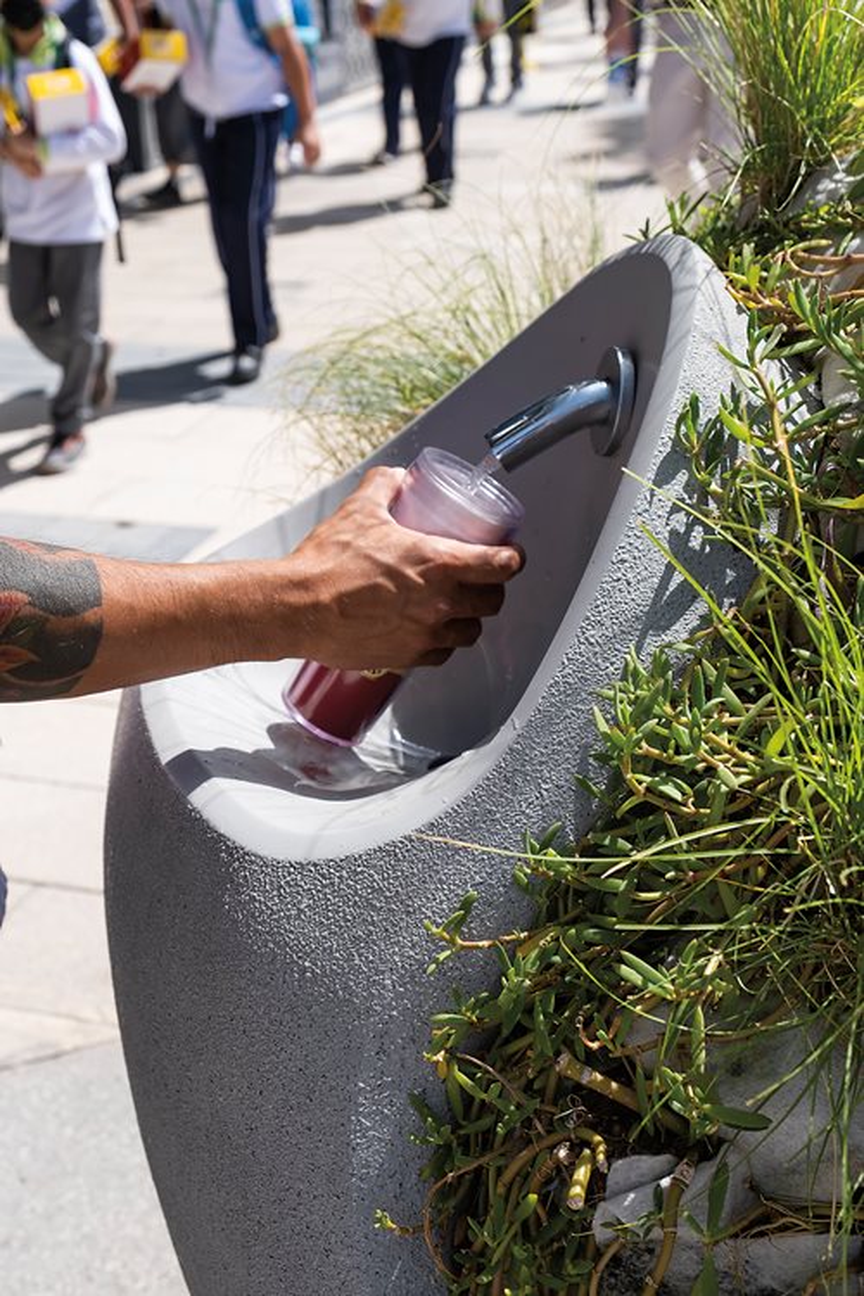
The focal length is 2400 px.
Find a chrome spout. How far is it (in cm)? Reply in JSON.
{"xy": [572, 413], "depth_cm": 144.5}
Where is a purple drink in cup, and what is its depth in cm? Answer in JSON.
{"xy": [434, 515], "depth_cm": 142.5}
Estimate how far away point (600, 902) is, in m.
1.249
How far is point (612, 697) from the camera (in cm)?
124.9
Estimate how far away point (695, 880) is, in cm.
121.0
